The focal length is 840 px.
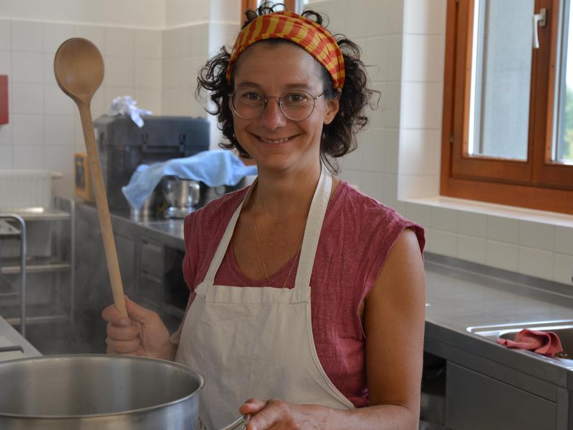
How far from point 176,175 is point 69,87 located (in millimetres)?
2777

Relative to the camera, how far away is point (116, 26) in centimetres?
511

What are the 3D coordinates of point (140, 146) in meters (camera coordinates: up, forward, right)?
(0.34, 4.21, -0.73)

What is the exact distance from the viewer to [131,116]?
4.14 m

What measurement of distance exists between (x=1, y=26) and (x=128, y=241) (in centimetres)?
168

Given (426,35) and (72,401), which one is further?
(426,35)

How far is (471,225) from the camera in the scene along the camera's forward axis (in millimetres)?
2807

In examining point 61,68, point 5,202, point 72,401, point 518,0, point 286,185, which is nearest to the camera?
point 72,401

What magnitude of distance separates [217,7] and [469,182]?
2255mm

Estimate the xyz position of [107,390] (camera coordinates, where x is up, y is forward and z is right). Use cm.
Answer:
(-19, 93, -20)

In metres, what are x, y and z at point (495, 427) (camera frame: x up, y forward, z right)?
(-0.49, 1.93, 0.48)

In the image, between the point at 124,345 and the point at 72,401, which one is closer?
the point at 72,401

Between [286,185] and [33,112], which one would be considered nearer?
[286,185]

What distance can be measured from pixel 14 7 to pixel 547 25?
327 cm

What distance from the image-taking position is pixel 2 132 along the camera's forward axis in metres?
4.84

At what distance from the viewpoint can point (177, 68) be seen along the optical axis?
5092mm

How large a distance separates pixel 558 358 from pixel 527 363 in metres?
0.07

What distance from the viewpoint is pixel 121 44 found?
5137 millimetres

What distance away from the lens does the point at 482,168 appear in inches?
120

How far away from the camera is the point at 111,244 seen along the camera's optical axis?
1126 mm

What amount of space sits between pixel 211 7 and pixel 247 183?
1316 millimetres

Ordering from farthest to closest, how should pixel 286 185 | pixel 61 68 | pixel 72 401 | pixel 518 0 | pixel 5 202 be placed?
1. pixel 5 202
2. pixel 518 0
3. pixel 286 185
4. pixel 61 68
5. pixel 72 401

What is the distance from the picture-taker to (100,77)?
1169 mm
